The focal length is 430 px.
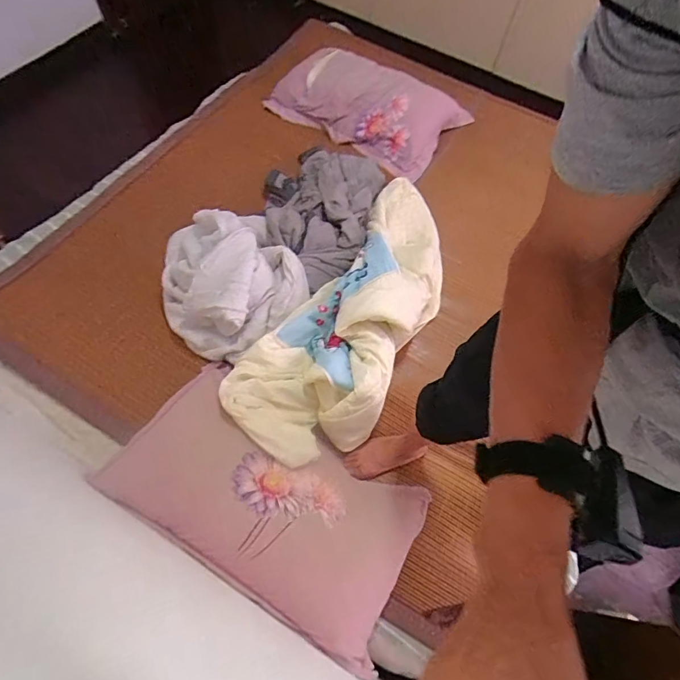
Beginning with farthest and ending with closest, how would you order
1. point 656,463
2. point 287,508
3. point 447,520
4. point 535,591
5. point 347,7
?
1. point 347,7
2. point 447,520
3. point 287,508
4. point 656,463
5. point 535,591

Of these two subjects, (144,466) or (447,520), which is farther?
(447,520)

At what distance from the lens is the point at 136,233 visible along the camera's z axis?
161.8 centimetres

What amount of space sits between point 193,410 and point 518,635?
987 mm

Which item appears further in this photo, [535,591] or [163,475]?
[163,475]

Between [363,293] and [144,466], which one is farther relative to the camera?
[363,293]

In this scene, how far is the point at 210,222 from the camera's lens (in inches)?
48.09

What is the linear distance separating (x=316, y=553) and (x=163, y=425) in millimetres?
475

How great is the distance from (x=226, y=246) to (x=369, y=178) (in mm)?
606

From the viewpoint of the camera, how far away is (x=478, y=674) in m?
0.211

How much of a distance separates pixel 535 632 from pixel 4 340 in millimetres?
1465

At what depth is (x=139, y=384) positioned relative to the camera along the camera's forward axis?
1.218m

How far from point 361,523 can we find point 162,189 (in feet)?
4.351

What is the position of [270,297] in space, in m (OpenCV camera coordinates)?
(-0.192, -0.118, 1.207)

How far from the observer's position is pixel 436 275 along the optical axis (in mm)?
1378

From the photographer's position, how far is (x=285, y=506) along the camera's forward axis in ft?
3.130

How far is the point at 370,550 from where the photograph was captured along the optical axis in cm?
105.4

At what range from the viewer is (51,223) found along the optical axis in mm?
1419

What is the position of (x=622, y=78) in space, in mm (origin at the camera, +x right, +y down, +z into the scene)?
(142, -132, 218)

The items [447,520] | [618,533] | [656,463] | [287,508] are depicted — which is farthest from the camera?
[447,520]

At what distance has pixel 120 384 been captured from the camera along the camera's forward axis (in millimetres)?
1210

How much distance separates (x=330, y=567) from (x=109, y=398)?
73.5 cm

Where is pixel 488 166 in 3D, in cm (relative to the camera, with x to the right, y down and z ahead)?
(59.3, -69.1, 172.8)
